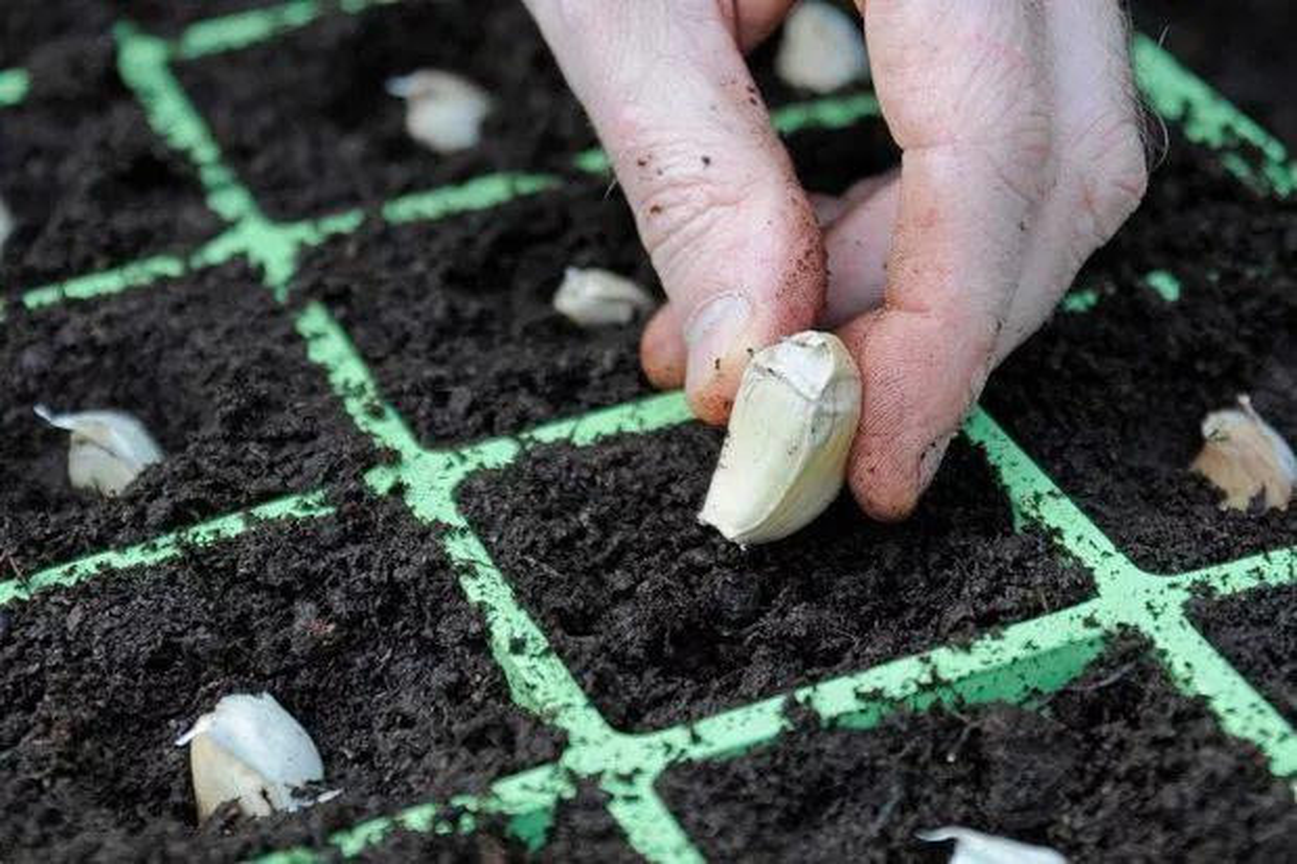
### Is the point at 513,160 nearer to the point the photo was taken from than the point at 1126,737? Write 1 for yes and 0 for no.
0

### Not the pixel distance, the real one: how far is the garlic clove near 785,440 from the point at 513,160? Tell me briefly.
Straight line: 13.8 cm.

### How far off is the garlic clove near 785,440 from whoever took this picture? Answer in a sentence.
That's 39.6 cm.

### How much distance lies between the point at 473,628 and the point at 1126,737, point to point? Answer in a sentence.
My estimate is 9.5 cm.

### How far is the point at 505,505 from me, looking through this camera? Tell me briefly.
Estimated at 42.1 cm.

